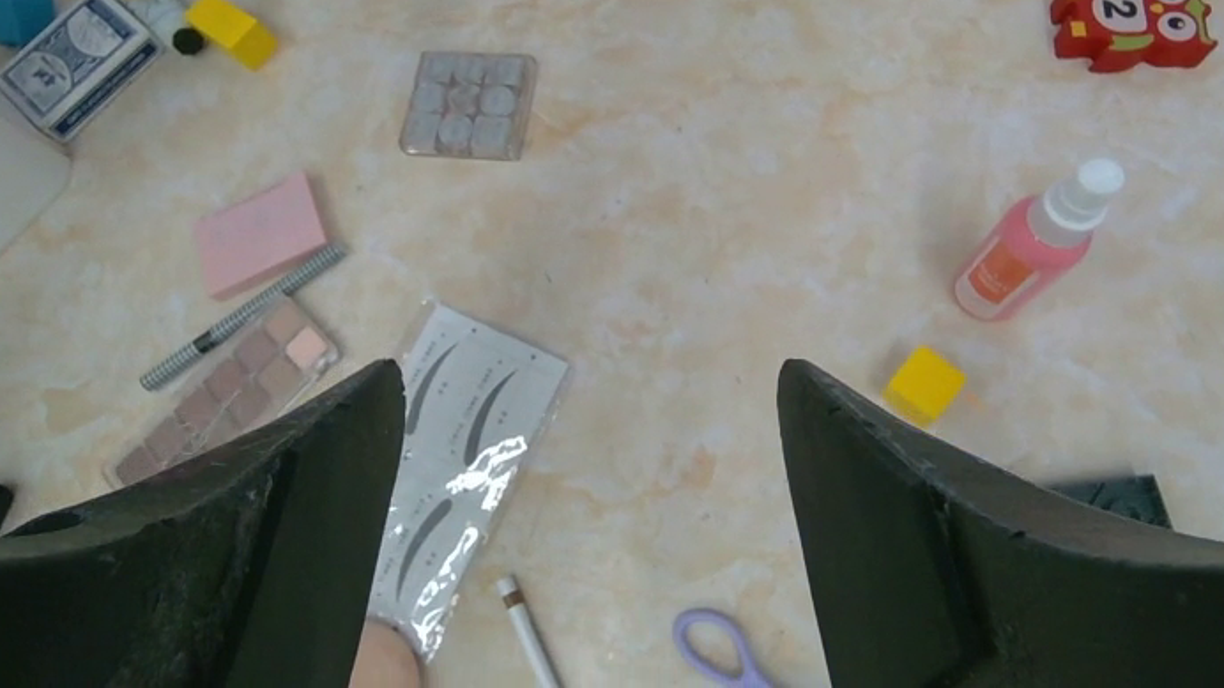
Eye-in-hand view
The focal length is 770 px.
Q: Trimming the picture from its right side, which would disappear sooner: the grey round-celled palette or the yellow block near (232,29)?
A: the grey round-celled palette
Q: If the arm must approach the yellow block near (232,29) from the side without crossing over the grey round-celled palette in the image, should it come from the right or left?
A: left
